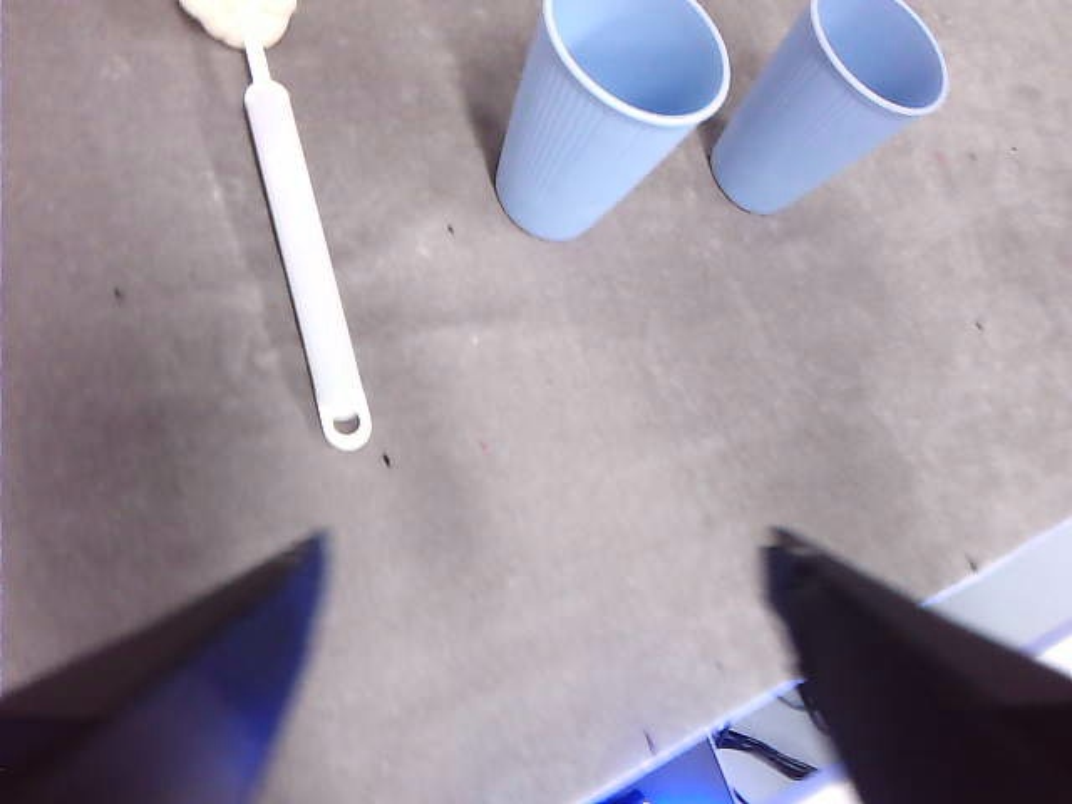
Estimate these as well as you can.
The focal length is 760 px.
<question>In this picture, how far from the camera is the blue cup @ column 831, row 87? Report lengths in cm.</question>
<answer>35.5cm</answer>
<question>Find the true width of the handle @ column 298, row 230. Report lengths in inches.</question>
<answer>0.7in</answer>
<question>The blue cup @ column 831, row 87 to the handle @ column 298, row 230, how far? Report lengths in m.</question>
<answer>0.250m</answer>
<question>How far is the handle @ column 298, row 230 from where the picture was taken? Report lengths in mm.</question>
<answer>321mm</answer>
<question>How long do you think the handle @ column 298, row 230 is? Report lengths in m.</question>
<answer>0.169m</answer>
